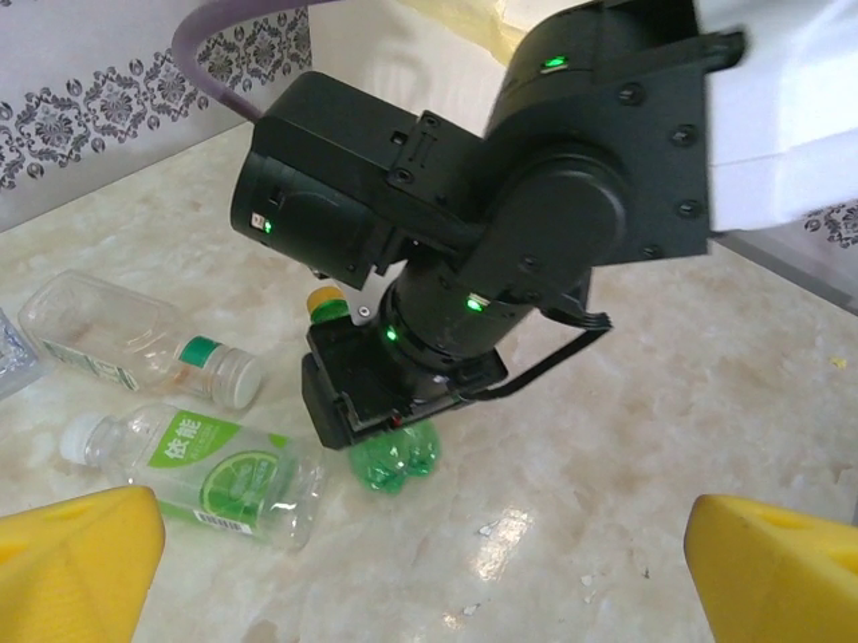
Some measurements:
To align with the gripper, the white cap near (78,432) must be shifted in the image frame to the right.
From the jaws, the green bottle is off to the left as seen in the photo.
